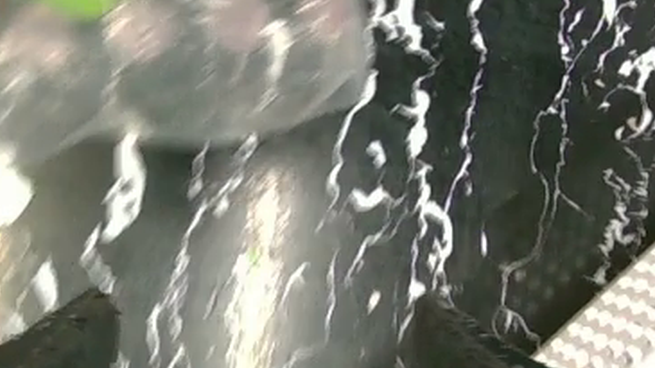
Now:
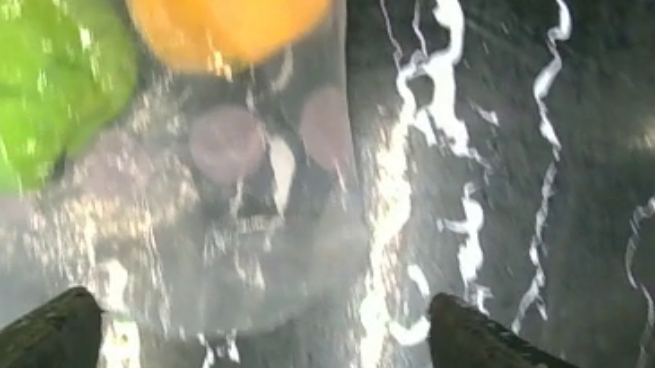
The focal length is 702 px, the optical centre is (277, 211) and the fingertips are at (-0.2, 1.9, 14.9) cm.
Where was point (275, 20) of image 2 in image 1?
out of view
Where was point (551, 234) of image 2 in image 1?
[478, 123]
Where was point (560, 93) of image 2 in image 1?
[487, 12]
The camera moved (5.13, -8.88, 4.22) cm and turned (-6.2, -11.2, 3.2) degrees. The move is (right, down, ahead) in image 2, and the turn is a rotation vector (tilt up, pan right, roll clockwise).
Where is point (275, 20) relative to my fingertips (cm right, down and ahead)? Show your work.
Same point in image 1: out of view, so can't triangulate
Depth by eye: about 18.2 cm
Right of the camera = (x - centre x) * depth / focal length = (275 - 277) * 18.2 / 702 = -0.1 cm
Down from the camera = (y - centre y) * depth / focal length = (20 - 211) * 18.2 / 702 = -5.0 cm
From the fingertips = (right, down, depth) - fingertips = (-0.1, -5.0, 18.2) - (-0.2, 1.9, 14.9) = (0.1, -6.9, 3.3) cm
Between the fingers? no
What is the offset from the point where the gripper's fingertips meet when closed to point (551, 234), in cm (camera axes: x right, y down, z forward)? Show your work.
Same point in image 1: (478, 123)
Lens distortion: small
Corrected for the turn = (478, 123) rotated by (6.2, 11.2, -3.2) degrees = (636, 17)
Parallax in y = 17 - 234 = -217 px
Pixels from centre = 17 - 211 = -194 px
Depth = (focal length * move down - pixels from centre * move ahead) / parallax = (702 * (-8.88) - (-194) * 4.22) / (-217) = (-6233.76 - (-818.68)) / (-217) = -5415.08 / (-217) = 25.0 cm
Right of the camera = (x - centre x) * depth / focal length = (551 - 277) * 25.0 / 702 = 9.8 cm
Down from the camera = (y - centre y) * depth / focal length = (234 - 211) * 25.0 / 702 = 0.8 cm
From the fingertips = (right, down, depth) - fingertips = (9.8, 0.8, 25.0) - (-0.2, 1.9, 14.9) = (10.0, -1.1, 10.1) cm
Between the fingers? no
